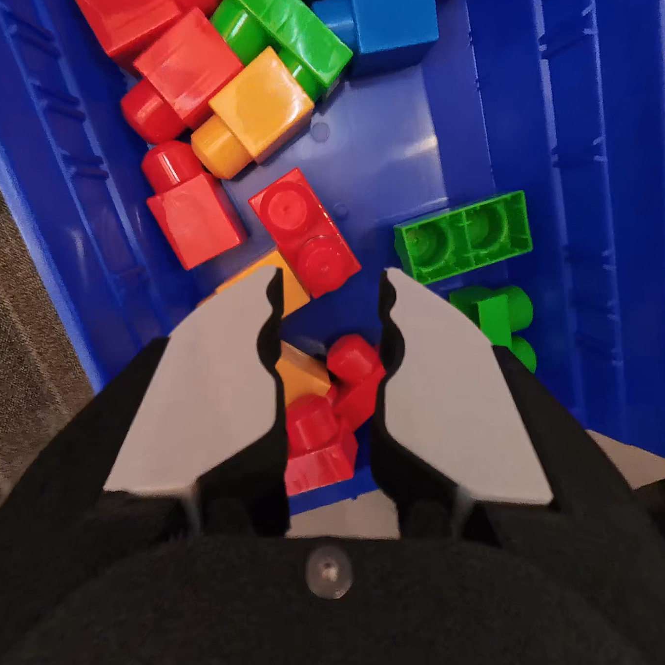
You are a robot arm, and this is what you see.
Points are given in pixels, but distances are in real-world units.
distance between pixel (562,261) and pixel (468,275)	6 cm
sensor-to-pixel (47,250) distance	12 cm
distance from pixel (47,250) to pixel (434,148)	19 cm
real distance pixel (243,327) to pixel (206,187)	12 cm
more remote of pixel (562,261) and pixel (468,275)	Pixel (468,275)
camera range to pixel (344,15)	17 cm
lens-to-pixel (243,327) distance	10 cm
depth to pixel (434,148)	21 cm
